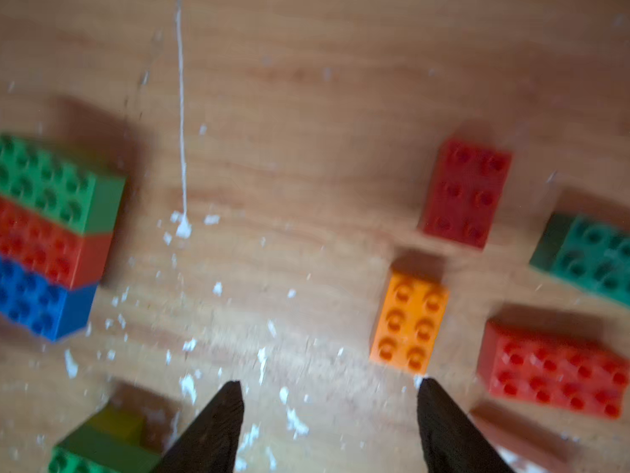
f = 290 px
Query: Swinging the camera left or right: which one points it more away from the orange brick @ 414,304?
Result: Left.
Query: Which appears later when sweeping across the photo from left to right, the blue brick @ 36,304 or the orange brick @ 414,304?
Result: The orange brick.
